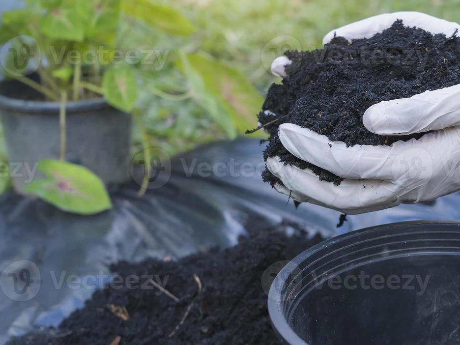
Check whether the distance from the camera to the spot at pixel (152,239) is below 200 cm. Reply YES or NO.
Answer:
YES.
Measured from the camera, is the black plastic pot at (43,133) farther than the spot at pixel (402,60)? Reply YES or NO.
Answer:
YES.
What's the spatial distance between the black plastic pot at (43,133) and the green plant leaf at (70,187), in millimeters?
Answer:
Estimated: 78 mm.
